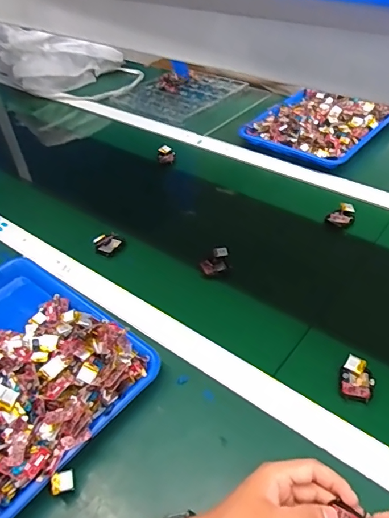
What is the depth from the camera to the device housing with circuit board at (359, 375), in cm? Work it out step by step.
Opposite edges: (357, 356), (357, 400)
True size across the view ≈ 5.3 cm
Size in pixels = 400 - 356 = 44 px
Focal length ≈ 450 px
Distance from the camera = focal length · true size / size in pixels = 450 · 5.3 / 44 = 54.2 cm
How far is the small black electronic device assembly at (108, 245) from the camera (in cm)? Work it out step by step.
Opposite edges: (92, 241), (124, 241)
True size across the view ≈ 5.4 cm
Size in pixels = 124 - 92 = 32 px
Distance from the camera = focal length · true size / size in pixels = 450 · 5.4 / 32 = 75.9 cm
